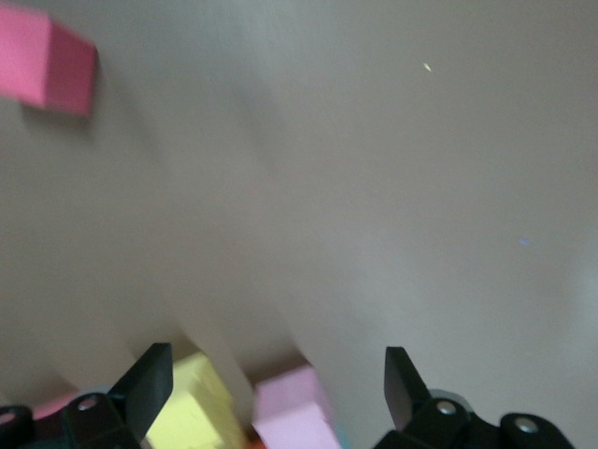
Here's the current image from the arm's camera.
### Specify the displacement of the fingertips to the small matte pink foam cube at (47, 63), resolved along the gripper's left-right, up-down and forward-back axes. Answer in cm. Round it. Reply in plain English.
Approximately 17 centimetres to the left, 17 centimetres up and 11 centimetres forward.

